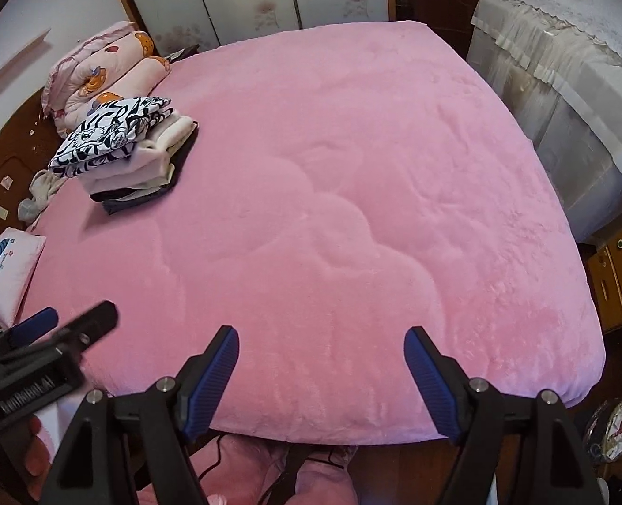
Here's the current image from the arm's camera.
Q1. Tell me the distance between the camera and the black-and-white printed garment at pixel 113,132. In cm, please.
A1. 48.8

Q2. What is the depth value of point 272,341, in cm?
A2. 38.8

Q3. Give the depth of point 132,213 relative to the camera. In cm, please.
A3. 60.4

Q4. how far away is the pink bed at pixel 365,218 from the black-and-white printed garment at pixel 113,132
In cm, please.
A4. 62.1

